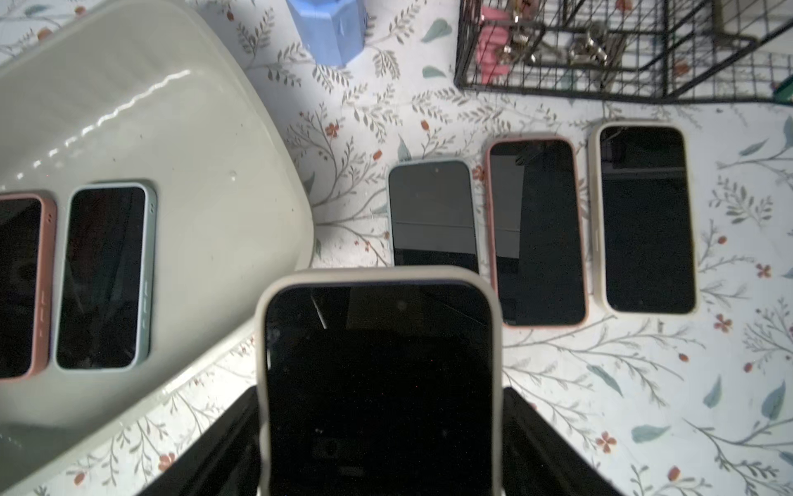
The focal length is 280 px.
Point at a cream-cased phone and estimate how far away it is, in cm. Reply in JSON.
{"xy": [648, 219], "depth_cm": 23.7}
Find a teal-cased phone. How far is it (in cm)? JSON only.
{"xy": [433, 215], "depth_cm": 24.4}
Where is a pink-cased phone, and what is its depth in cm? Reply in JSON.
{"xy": [537, 232], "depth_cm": 23.9}
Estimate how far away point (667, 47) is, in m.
0.251
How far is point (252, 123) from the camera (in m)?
0.257
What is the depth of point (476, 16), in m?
0.240
